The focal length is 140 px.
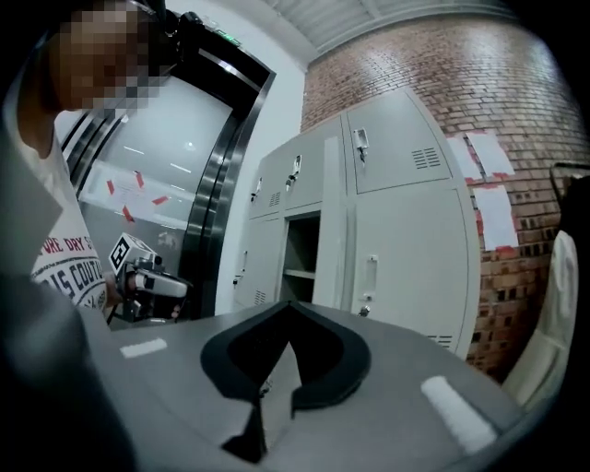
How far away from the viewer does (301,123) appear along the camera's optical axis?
4.583 feet

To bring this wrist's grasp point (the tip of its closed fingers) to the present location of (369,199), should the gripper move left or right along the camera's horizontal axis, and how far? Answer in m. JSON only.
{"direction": "right", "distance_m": 0.213}

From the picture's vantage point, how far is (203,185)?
79.2cm

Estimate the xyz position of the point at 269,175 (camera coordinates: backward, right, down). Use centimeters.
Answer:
(-73.9, -14.5, -32.3)

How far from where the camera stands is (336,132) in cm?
49.2

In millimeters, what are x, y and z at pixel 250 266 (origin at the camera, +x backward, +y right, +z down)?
(-654, -222, 165)

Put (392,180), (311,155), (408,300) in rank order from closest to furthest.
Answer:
1. (408,300)
2. (392,180)
3. (311,155)

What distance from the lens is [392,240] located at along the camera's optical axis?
29.7cm

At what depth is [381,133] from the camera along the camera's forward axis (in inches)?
14.28

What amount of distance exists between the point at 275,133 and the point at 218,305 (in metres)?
1.350

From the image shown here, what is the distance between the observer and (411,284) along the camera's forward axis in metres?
0.244

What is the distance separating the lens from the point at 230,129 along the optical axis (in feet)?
3.079

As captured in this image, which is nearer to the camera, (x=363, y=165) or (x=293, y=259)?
(x=363, y=165)

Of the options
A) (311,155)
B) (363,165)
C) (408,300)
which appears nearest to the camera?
(408,300)

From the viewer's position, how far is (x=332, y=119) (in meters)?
0.524

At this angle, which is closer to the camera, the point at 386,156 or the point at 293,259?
the point at 386,156

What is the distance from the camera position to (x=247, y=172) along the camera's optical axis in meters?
0.840

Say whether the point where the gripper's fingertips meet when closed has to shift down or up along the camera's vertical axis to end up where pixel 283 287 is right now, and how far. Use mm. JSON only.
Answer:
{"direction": "down", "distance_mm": 155}

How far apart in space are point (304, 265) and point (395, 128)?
24.99 inches

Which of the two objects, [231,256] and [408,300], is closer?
[408,300]

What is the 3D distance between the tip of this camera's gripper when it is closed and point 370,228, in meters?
0.316

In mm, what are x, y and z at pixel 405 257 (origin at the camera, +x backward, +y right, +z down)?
(-268, 250, 56)

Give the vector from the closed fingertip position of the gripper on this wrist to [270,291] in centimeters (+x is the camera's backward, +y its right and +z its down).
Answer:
(-42.3, -9.3, 18.2)

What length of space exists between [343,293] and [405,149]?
449 mm

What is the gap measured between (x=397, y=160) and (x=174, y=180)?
1.098 meters

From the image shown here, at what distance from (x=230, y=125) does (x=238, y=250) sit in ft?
3.439

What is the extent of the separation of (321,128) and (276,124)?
30.94 inches
